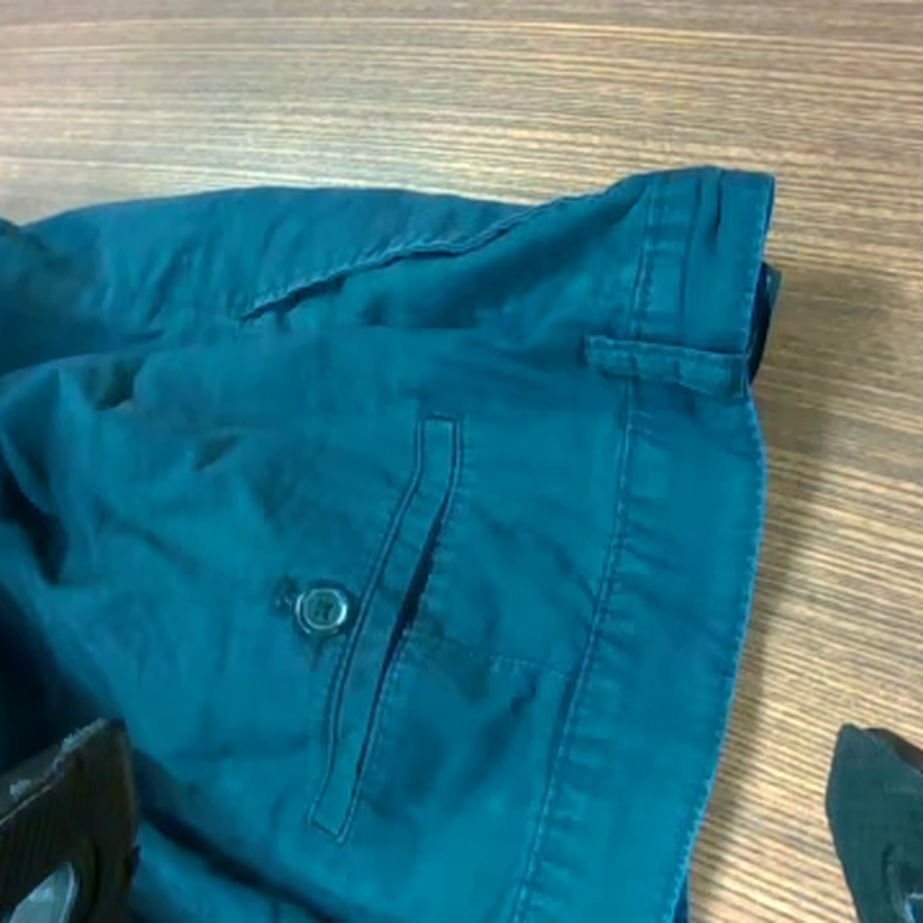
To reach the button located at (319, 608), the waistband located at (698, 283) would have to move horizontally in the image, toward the left.
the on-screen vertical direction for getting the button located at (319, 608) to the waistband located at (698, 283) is up
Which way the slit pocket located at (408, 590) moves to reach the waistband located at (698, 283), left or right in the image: right.
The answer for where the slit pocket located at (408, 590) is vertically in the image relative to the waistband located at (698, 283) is down.
